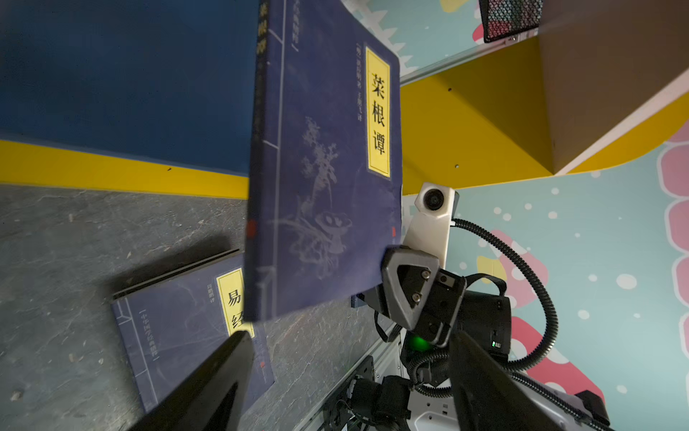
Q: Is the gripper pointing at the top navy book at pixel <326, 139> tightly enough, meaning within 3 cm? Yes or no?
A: no
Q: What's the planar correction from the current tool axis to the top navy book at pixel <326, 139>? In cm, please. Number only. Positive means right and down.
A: [-1.1, -6.0]
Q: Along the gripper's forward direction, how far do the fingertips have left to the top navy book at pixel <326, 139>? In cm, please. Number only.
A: 7.2
